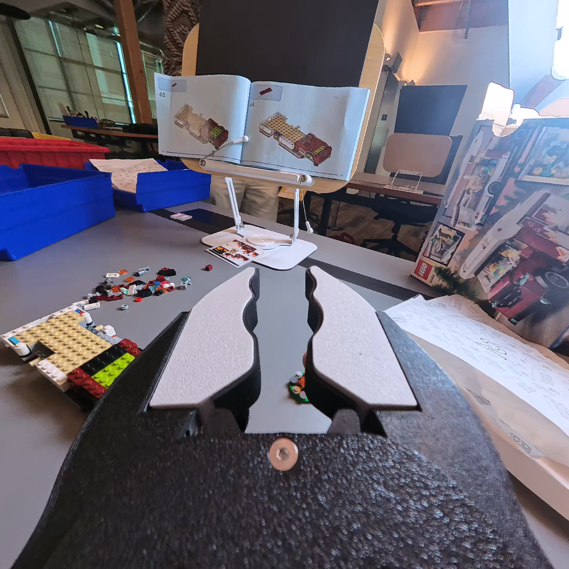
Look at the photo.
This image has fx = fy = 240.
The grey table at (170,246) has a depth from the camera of 49 centimetres.
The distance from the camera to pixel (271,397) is 23 centimetres.
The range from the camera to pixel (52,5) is 383 centimetres.
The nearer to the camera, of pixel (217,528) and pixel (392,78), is pixel (217,528).
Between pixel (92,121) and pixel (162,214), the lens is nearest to pixel (162,214).
